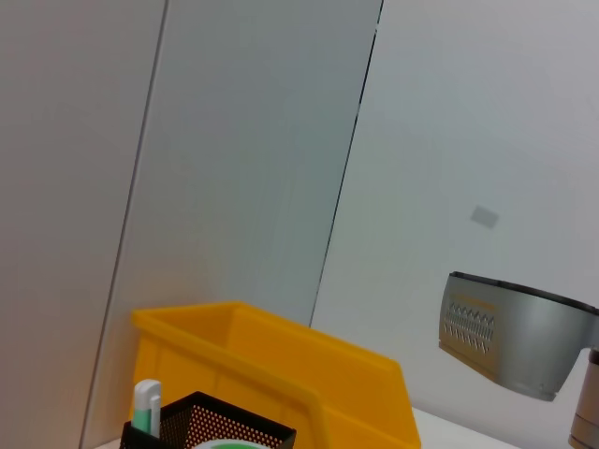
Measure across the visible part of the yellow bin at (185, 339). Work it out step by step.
True size ≈ 24.1 cm
Edge pixels: (141, 330), (415, 427)
Size in pixels = √((415 − 141)² + (427 − 330)²) = 291 px
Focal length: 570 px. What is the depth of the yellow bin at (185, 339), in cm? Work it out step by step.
Depth = focal length × true size ÷ size in pixels = 570 × 24.1 ÷ 291 = 47.2 cm
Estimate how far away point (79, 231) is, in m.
0.42
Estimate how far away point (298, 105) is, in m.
0.65
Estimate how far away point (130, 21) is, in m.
0.41
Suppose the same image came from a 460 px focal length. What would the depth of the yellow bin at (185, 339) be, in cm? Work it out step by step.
Depth = focal length × true size ÷ size in pixels = 460 × 24.1 ÷ 291 = 38.1 cm
